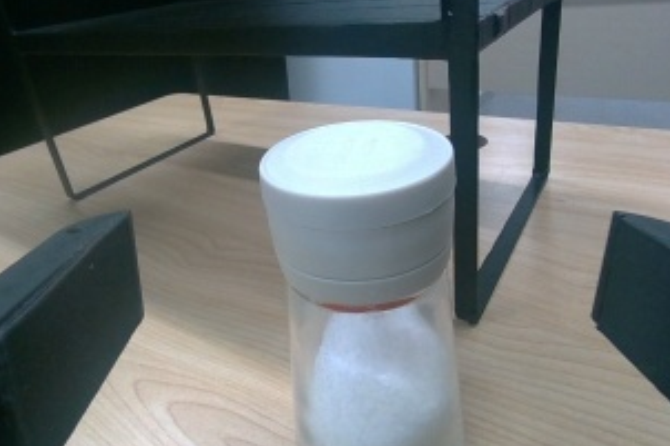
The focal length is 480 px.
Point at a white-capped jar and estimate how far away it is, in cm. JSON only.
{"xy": [358, 176], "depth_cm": 12.8}
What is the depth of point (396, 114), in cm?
60.7
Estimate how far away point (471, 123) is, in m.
0.215
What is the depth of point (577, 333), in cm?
25.7
